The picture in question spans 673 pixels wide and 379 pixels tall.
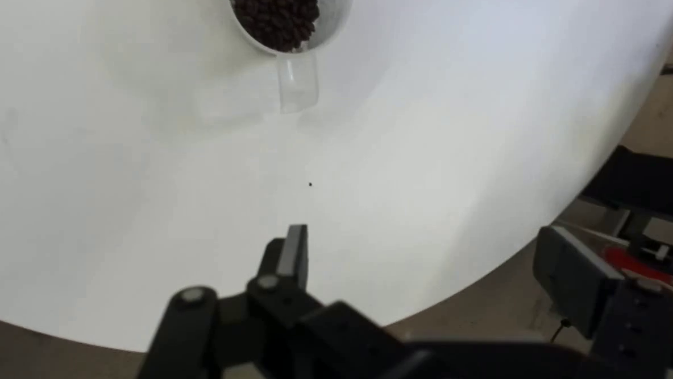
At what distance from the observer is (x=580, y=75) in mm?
433

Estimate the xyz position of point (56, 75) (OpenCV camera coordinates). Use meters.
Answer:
(-0.213, -0.086, 0.322)

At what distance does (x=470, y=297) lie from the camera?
138.9 centimetres

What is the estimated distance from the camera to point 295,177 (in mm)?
379

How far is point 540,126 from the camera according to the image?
0.431 metres

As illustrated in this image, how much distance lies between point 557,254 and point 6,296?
1.326 feet

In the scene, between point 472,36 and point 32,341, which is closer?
point 472,36

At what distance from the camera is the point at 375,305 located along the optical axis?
42.1 centimetres

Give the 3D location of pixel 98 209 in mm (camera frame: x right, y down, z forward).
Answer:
(-196, 16, 346)

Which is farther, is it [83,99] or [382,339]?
[83,99]

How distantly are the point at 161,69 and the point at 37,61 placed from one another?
0.087 m

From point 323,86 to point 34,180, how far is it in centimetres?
24.4

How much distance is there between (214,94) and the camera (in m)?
0.350

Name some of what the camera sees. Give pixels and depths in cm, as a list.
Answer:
- handle (297, 82): 36.5 cm

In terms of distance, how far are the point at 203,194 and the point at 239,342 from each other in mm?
270

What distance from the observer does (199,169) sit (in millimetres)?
358

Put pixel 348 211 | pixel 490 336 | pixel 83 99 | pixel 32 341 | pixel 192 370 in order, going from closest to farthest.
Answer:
1. pixel 192 370
2. pixel 83 99
3. pixel 348 211
4. pixel 32 341
5. pixel 490 336

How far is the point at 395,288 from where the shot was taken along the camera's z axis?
1.386 ft
